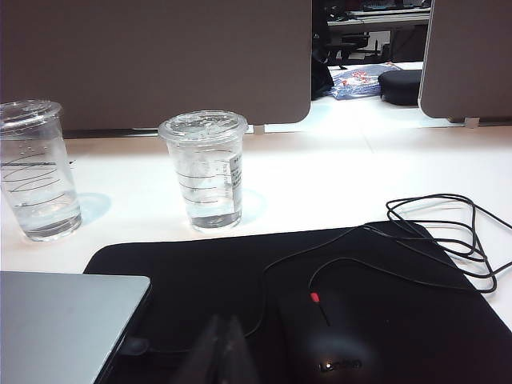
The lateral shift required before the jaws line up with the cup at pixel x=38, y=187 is 0.239 meters left.
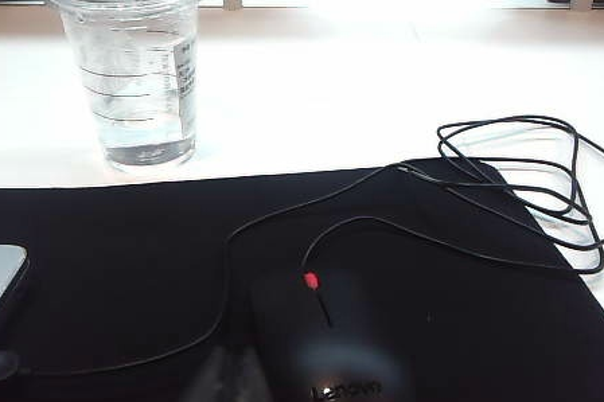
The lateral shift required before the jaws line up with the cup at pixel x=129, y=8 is 0.090 meters left.
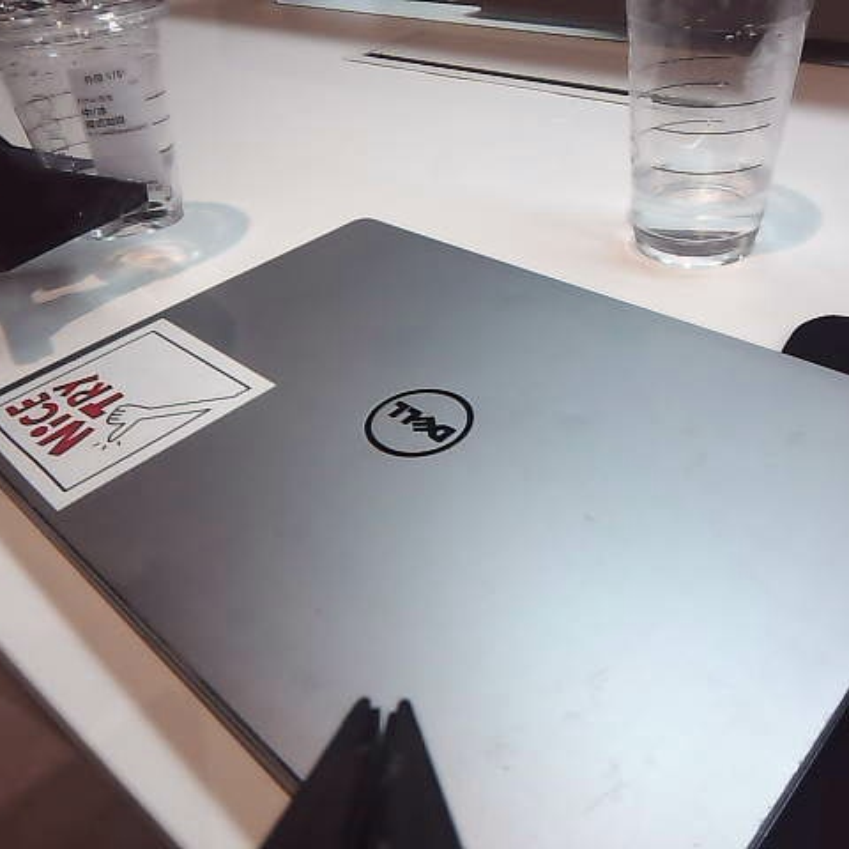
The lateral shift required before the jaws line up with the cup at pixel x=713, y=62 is 0.110 meters right.
